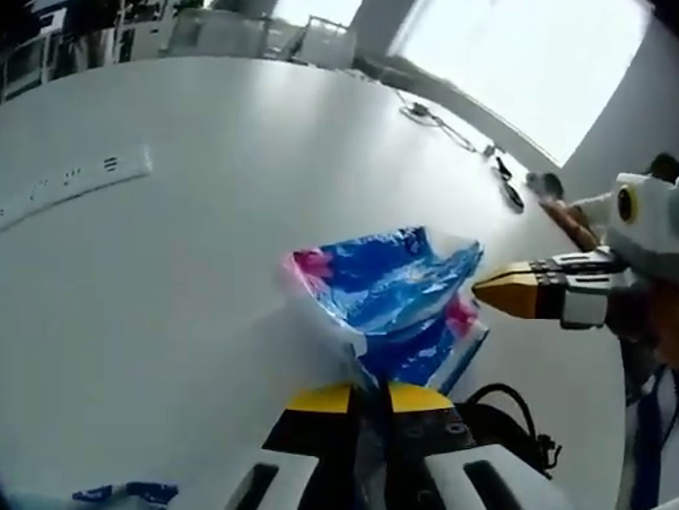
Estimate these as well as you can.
From where the picture was taken, point (150, 411) is about 9.2 centimeters away.
From where the picture was taken, point (561, 414) is about 16.5 centimeters away.
From where the picture was taken, point (353, 158) is about 33.9 centimeters away.
From where the picture was taken, point (594, 170) is about 119.9 centimeters away.
From where the picture was taken, point (570, 128) is about 125.8 centimeters away.
